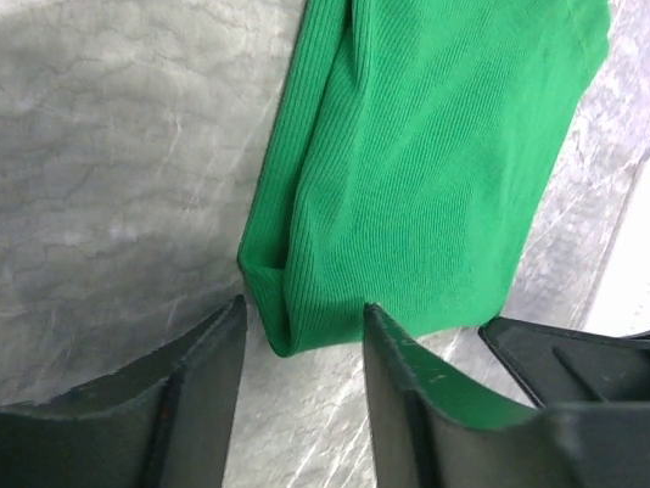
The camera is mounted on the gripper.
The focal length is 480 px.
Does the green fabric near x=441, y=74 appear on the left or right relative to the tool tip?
Confirmed: right.
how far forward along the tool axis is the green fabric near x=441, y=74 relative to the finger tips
Roughly 7.2 centimetres.
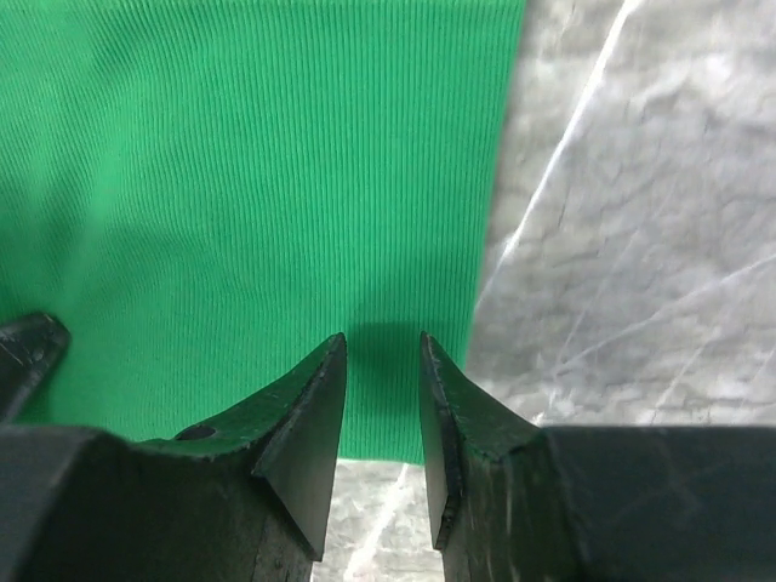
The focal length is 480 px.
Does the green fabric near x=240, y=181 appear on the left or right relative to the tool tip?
Confirmed: left.
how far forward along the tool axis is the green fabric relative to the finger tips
Roughly 4.4 centimetres.
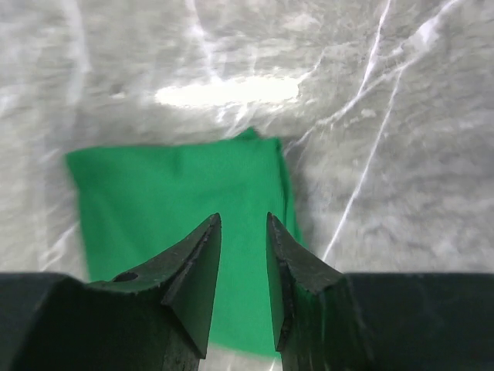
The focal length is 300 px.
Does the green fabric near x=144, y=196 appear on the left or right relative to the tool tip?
Confirmed: left.
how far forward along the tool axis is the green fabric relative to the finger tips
Roughly 7.8 centimetres.
